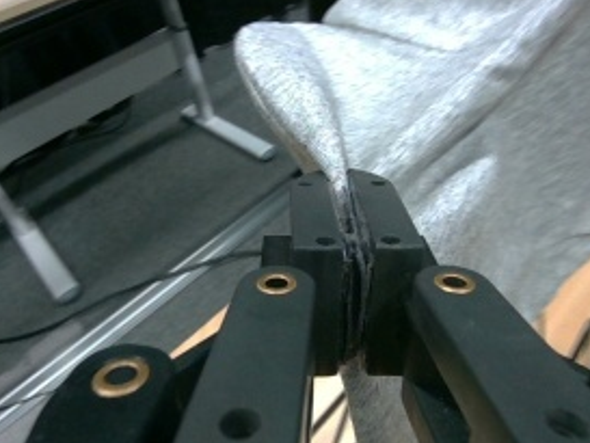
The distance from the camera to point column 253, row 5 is 2292 mm.
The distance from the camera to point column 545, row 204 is 173 mm.
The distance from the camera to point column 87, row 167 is 1741 mm.
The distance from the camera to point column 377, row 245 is 82 mm.
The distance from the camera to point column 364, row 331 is 90 mm.
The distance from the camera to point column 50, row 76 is 1714 mm.
